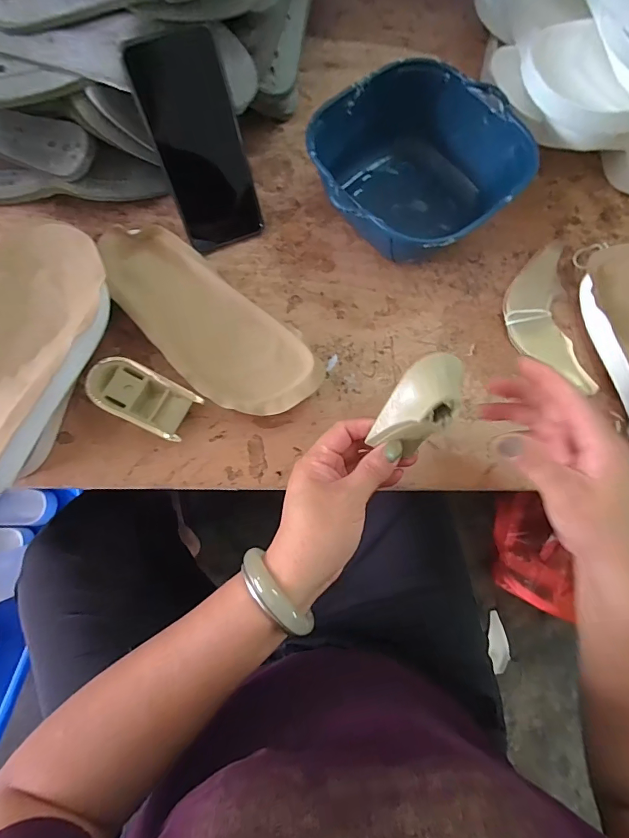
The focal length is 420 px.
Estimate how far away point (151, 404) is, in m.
0.355
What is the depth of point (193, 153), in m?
0.379
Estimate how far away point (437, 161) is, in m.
0.384
